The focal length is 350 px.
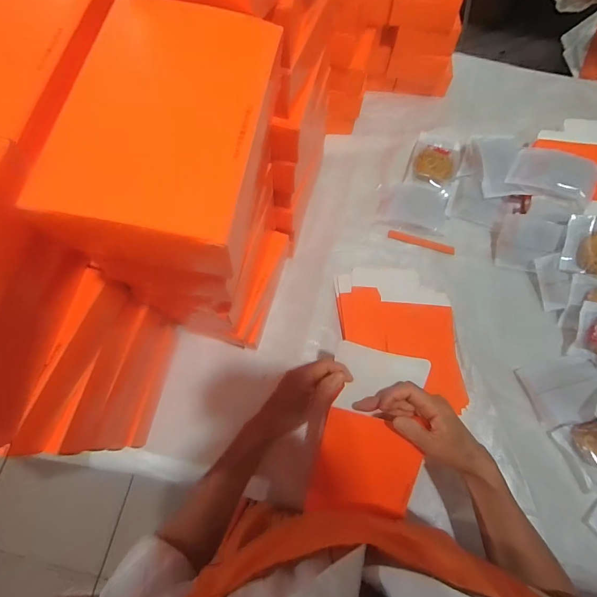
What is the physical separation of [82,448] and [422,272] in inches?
21.22

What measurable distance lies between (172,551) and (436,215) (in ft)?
2.048

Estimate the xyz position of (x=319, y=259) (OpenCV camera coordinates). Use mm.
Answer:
(37, -69, 624)

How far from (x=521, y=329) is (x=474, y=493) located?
304mm

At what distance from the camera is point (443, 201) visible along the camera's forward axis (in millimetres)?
651

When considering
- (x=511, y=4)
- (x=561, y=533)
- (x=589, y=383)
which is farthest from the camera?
(x=511, y=4)

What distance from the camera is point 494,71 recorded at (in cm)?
79.0

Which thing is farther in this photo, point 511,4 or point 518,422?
point 511,4

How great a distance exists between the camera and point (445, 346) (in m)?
0.548

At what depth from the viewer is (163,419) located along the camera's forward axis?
1.683 feet

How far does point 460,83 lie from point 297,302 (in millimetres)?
624

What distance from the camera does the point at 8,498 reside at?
1113 millimetres

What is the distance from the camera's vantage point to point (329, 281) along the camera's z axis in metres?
0.606

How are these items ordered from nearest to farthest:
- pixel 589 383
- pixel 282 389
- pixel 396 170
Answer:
pixel 282 389 < pixel 589 383 < pixel 396 170

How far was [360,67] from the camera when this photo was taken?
0.624 m

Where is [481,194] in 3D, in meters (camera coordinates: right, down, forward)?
(0.329, -0.188, 0.636)

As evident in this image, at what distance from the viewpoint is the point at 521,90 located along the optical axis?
781mm

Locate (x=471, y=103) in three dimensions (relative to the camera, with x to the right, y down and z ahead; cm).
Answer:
(38.3, -43.2, 78.0)

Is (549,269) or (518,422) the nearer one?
(518,422)

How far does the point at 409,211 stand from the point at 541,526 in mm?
511

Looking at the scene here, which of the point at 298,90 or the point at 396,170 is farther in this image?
the point at 396,170

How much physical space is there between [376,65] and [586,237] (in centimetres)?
51.4

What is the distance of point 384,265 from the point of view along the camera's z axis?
0.612 meters
